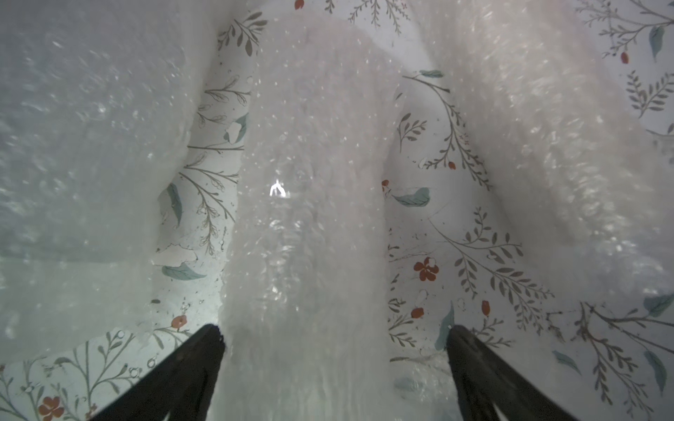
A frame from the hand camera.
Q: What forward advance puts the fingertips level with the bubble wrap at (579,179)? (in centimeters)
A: 5.7 cm.
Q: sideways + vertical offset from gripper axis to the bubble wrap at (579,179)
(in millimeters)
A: 130 mm right, 44 mm up.
